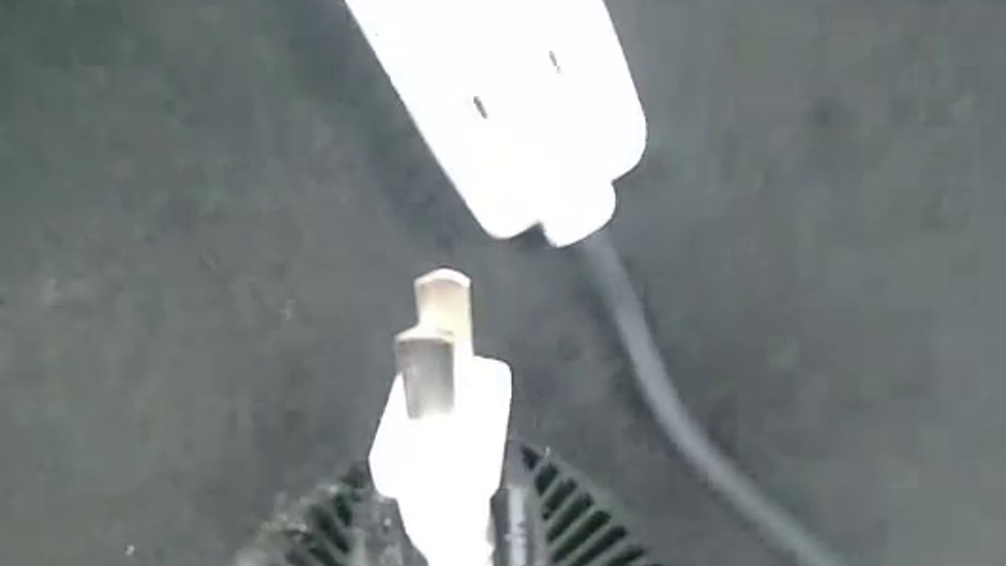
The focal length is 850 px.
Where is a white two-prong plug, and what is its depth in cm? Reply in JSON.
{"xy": [436, 457], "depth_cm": 11.2}
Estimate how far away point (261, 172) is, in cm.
13.8
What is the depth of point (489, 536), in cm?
12.1
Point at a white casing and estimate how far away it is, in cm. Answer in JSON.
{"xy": [478, 8], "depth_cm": 11.3}
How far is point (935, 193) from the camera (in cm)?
15.8
